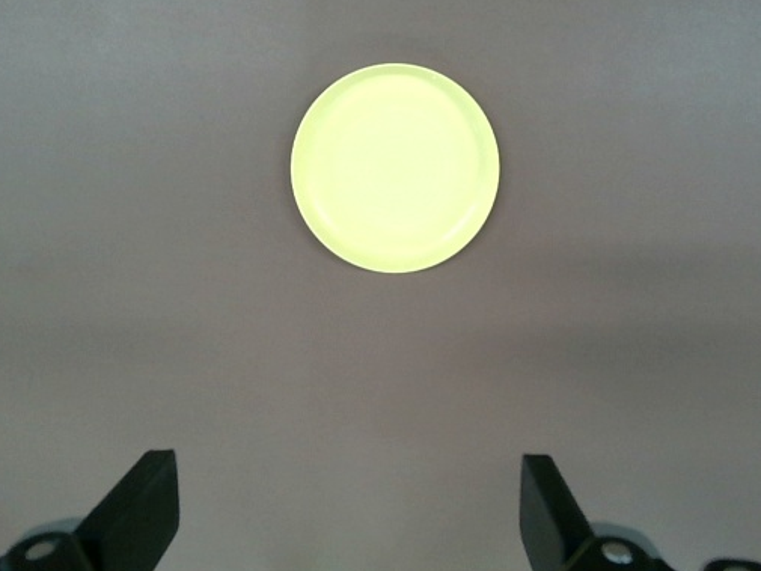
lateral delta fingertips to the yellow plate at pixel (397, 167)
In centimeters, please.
right by 1.7 cm
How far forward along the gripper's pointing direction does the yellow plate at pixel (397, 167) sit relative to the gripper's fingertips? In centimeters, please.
38.0 cm
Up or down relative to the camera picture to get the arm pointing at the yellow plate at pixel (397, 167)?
up
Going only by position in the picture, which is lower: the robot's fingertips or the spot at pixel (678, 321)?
the robot's fingertips
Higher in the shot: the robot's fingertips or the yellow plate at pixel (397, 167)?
the yellow plate at pixel (397, 167)
